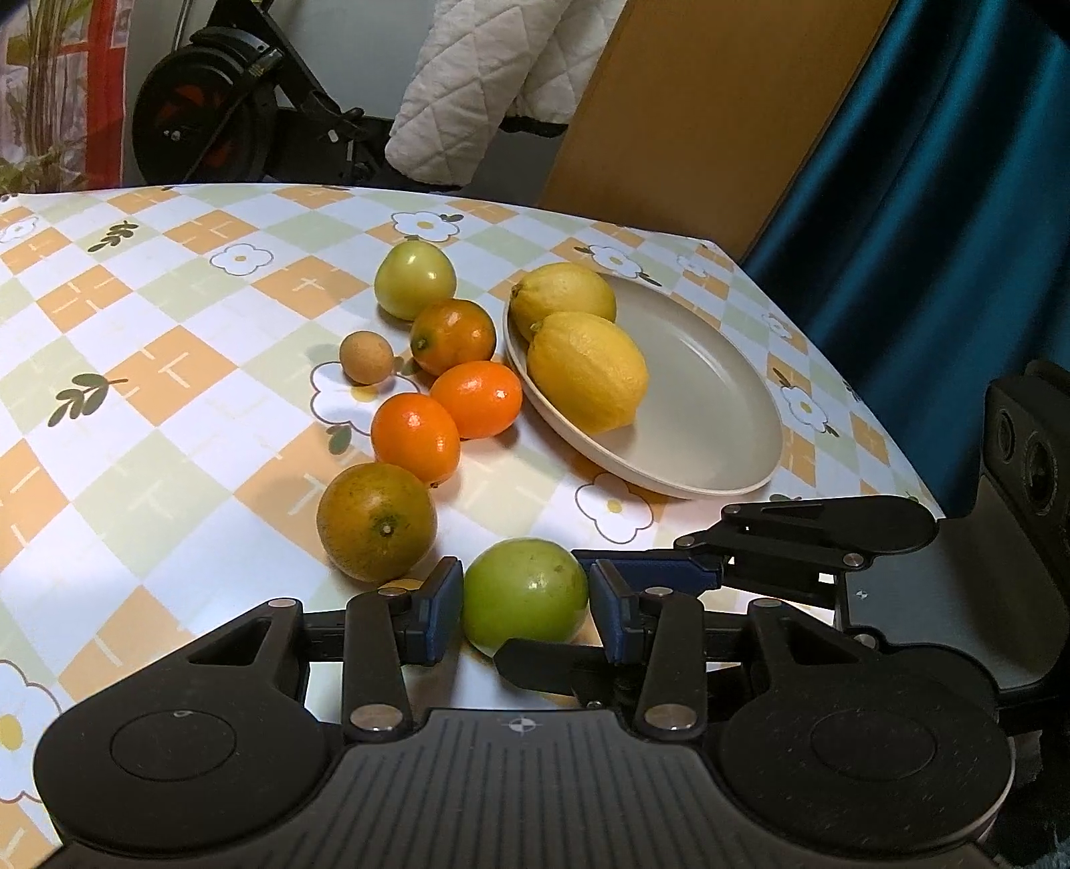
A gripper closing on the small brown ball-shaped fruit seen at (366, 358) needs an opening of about 26mm.
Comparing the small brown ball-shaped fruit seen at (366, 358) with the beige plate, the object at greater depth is the beige plate.
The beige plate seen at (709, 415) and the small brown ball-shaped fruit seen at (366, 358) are 216mm apart.
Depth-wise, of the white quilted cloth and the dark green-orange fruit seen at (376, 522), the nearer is the dark green-orange fruit.
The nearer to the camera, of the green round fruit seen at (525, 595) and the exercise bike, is the green round fruit.
